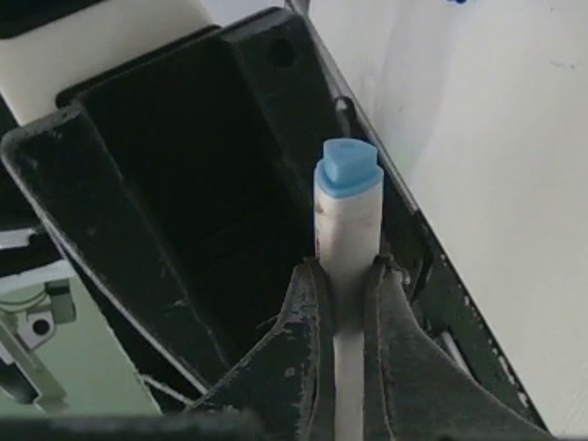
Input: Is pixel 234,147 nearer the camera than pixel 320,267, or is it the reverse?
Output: Pixel 320,267
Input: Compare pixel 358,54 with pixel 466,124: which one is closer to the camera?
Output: Pixel 466,124
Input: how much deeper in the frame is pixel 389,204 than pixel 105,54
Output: 16.5 inches
